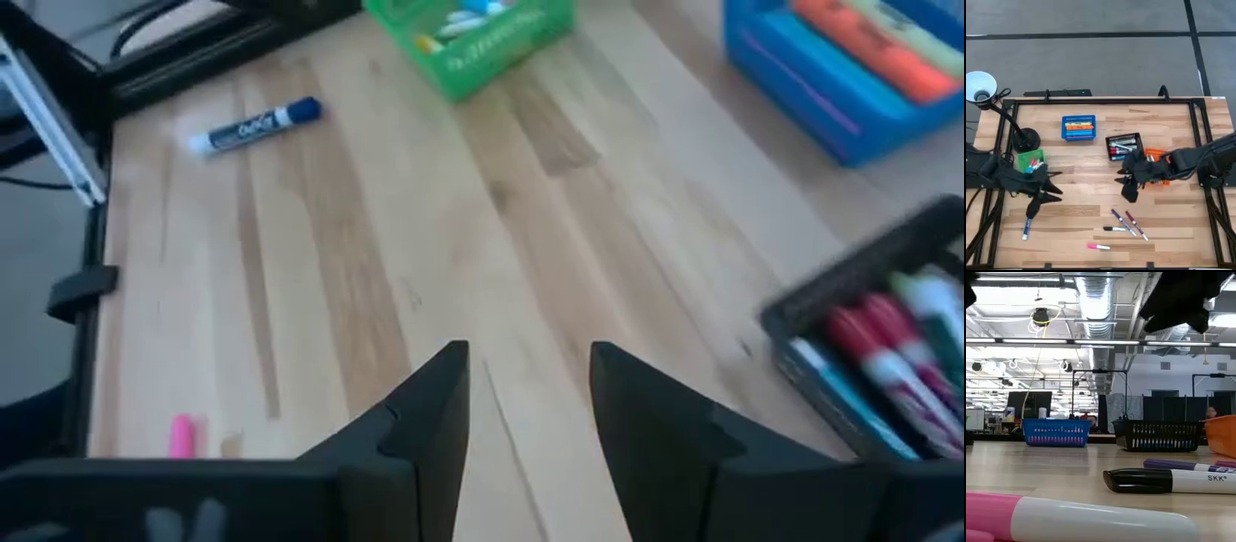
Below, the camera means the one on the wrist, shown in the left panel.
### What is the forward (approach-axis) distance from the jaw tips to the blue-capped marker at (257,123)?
34.2 cm

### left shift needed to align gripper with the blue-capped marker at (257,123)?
yes

